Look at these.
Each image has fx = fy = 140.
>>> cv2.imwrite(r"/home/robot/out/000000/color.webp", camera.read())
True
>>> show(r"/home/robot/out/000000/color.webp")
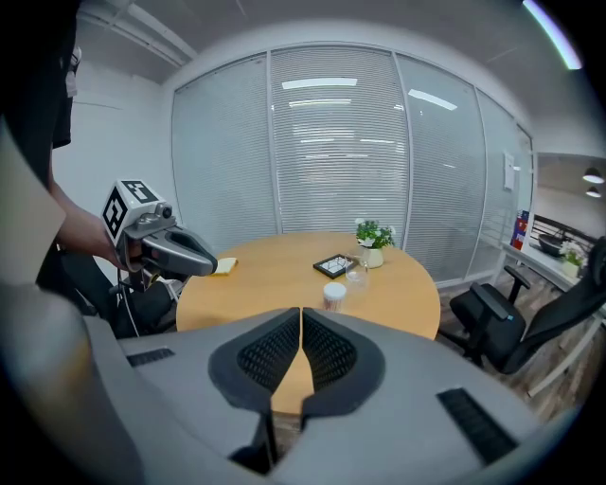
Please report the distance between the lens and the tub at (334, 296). 30.6 centimetres.
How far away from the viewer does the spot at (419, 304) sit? 32.1 centimetres.
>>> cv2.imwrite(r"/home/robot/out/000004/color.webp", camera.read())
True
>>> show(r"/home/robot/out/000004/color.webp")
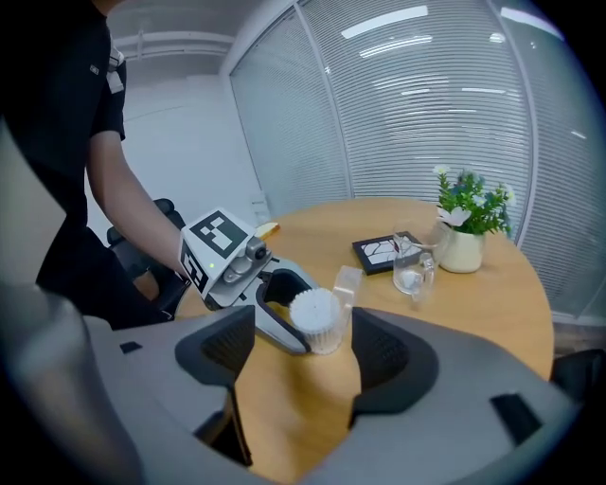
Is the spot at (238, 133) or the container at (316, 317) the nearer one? The container at (316, 317).
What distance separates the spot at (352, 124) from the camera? 71.9 centimetres.
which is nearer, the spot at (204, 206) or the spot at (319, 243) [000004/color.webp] The spot at (319, 243).
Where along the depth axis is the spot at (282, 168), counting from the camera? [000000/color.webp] 106.4 centimetres.
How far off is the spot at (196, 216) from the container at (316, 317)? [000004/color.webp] 162.9 centimetres.
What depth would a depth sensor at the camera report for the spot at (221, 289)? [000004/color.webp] 14.2 centimetres.
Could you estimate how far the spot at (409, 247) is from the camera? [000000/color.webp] 117.0 centimetres.
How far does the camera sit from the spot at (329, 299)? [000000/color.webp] 31.2 centimetres.
